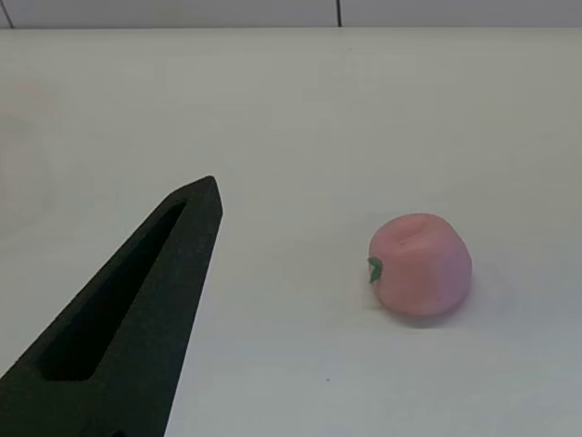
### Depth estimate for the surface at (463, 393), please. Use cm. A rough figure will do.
Depth: 30 centimetres.

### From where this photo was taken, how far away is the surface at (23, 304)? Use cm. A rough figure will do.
Looks like 40 centimetres.

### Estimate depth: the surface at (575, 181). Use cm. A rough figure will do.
Close to 42 centimetres.

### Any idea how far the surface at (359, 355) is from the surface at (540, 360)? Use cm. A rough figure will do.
That's roughly 10 centimetres.

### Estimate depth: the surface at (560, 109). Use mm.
Roughly 502 millimetres from the viewpoint.

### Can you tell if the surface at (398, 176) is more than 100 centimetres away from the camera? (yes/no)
no

